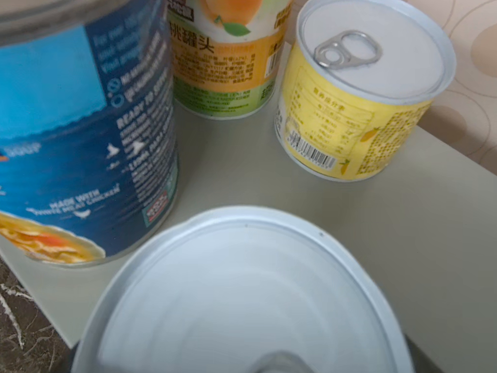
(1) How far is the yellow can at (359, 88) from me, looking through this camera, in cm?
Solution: The camera is 13.6 centimetres from the yellow can at (359, 88).
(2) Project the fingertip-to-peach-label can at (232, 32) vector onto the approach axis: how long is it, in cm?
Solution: 9.5 centimetres or so.
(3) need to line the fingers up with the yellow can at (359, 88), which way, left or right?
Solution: From what I can see, right.
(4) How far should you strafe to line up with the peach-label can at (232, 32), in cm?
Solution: I'd say 0.3 centimetres left.
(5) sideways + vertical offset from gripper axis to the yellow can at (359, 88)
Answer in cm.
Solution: The alignment correction needed for the yellow can at (359, 88) in the gripper frame is 5.0 centimetres right and 4.9 centimetres up.
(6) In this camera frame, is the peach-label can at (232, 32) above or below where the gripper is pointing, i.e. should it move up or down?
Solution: Up in the wrist-cam view.
